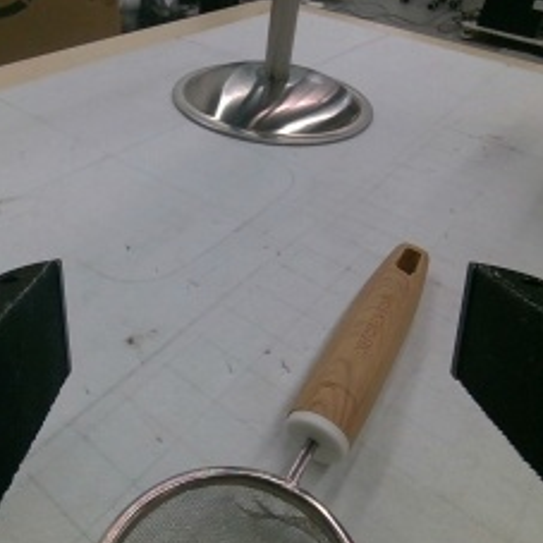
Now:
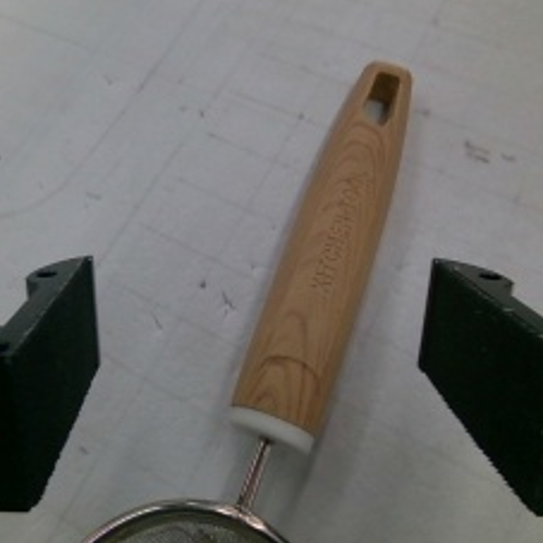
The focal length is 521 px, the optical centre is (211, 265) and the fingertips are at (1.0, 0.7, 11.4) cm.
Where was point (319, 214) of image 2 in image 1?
[362, 311]
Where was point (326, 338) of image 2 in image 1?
[364, 380]
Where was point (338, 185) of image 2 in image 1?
[376, 298]
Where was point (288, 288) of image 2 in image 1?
[338, 346]
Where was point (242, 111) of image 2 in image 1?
[307, 257]
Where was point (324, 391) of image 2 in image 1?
[360, 414]
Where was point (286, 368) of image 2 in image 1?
[334, 390]
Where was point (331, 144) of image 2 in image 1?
[372, 279]
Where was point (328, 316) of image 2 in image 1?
[366, 368]
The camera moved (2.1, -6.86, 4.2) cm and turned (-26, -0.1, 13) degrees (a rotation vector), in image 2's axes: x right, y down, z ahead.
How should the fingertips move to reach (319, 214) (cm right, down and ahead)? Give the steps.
Same point in image 1: (362, 311)
Lens distortion: small
With the camera's turn undone = (362, 311) rotated by (26, 0.1, -13) degrees = (354, 28)
Disparity in y = 28 − 214 = -186 px
Pixels from centre = 28 − 265 = -237 px
Depth = (focal length × move down − pixels from centre × move ahead) ÷ disparity = (521 × (-6.86) − (-237) × 4.2) ÷ (-186) = (-3574.06 − (-995.4)) ÷ (-186) = -2578.66 ÷ (-186) = 13.9 cm
Right of the camera = (x − centre x) × depth ÷ focal length = (319 − 211) × 13.9 ÷ 521 = 2.9 cm
Down from the camera = (y − centre y) × depth ÷ focal length = (214 − 265) × 13.9 ÷ 521 = -1.4 cm
From the fingertips = (right, down, depth) − fingertips = (2.9, -1.4, 13.9) − (1.0, 0.7, 11.4) = (1.9, -2.1, 2.5) cm
Would closing now pinch that exact spot? no
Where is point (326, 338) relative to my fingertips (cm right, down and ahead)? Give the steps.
Same point in image 1: (364, 380)
Lens distortion: small
With the camera's turn undone = (364, 380) rotated by (26, 0.1, -13) degrees = (363, 103)
Disparity in y = 103 − 338 = -235 px
Pixels from centre = 103 − 265 = -162 px
Depth = (focal length × move down − pixels from centre × move ahead) ÷ disparity = (521 × (-6.86) − (-162) × 4.2) ÷ (-235) = (-3574.06 − (-680.4)) ÷ (-235) = -2893.66 ÷ (-235) = 12.3 cm
Right of the camera = (x − centre x) × depth ÷ focal length = (326 − 211) × 12.3 ÷ 521 = 2.7 cm
Down from the camera = (y − centre y) × depth ÷ focal length = (338 − 265) × 12.3 ÷ 521 = 1.7 cm
From the fingertips = (right, down, depth) − fingertips = (2.7, 1.7, 12.3) − (1.0, 0.7, 11.4) = (1.7, 1.0, 0.9) cm
Would closing now pinch that exact spot? maybe
